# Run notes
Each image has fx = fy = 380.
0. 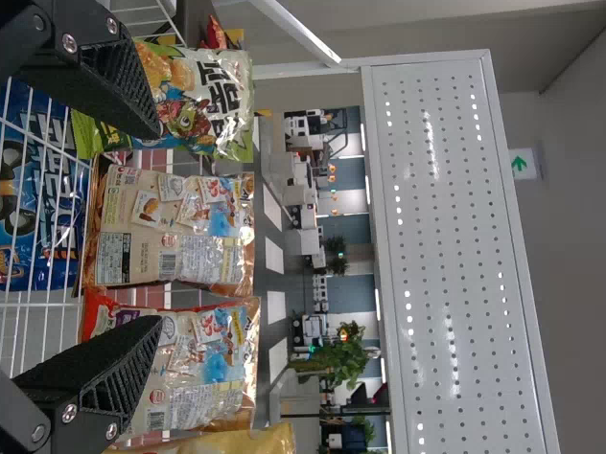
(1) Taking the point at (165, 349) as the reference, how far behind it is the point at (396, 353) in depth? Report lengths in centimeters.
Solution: 6.3cm.
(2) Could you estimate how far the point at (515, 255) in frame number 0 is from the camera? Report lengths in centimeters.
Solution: 48.9cm.
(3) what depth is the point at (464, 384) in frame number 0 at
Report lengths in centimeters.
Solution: 46.1cm.
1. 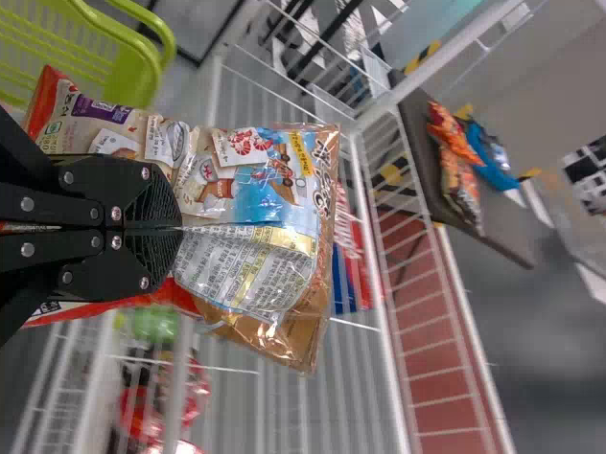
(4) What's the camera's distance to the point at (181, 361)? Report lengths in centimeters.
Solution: 28.9cm.
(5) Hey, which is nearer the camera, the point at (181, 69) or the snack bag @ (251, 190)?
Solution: The snack bag @ (251, 190).
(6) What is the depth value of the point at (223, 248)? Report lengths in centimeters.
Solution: 19.7cm.
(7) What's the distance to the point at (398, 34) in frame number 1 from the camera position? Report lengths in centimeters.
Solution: 269.0cm.
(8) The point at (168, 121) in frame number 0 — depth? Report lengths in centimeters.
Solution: 47.4cm.
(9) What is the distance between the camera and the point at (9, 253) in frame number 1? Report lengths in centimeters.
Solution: 9.1cm.
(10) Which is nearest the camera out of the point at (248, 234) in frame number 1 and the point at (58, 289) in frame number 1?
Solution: The point at (58, 289) in frame number 1.
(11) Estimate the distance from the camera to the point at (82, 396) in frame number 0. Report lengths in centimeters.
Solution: 10.6cm.
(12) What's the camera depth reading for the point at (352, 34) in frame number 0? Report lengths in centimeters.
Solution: 195.5cm.
